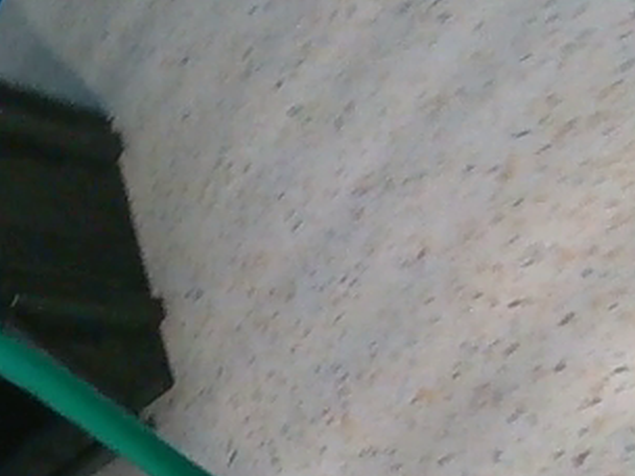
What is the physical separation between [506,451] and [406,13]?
15.2 cm

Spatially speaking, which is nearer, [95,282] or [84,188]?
[95,282]

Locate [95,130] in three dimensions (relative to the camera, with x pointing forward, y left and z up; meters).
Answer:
(0.384, 0.100, 0.047)

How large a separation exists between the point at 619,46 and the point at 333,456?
0.156 m

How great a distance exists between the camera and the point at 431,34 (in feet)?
0.917

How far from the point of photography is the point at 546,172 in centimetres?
23.9

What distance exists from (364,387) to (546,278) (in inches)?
2.90

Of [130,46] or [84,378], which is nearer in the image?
[84,378]

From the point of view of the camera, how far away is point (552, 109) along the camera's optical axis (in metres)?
0.242

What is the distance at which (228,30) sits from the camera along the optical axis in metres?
0.358

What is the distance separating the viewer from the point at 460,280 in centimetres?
25.2

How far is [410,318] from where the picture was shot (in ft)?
0.864

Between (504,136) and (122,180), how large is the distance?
0.202m

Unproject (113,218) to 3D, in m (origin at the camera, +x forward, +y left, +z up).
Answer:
(0.368, 0.089, 0.008)

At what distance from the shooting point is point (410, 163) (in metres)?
0.275

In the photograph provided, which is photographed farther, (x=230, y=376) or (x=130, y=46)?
(x=130, y=46)

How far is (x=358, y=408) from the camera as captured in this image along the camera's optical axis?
0.271 metres

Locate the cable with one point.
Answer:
(111, 426)
